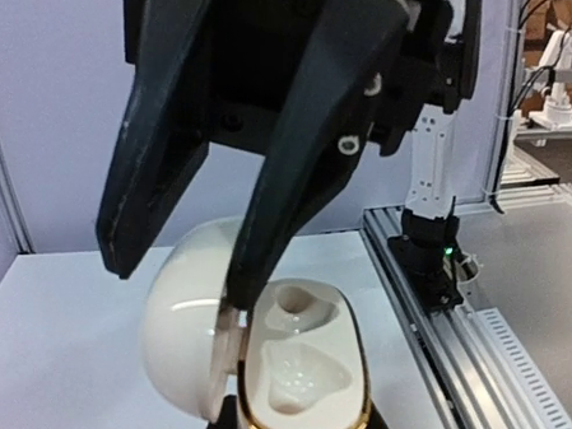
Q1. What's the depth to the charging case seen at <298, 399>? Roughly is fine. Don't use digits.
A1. Three inches

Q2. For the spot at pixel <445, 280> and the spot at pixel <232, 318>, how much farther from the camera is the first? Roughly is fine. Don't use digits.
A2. Twenty-three inches

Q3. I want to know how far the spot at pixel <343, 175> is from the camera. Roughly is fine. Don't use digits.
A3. Five inches

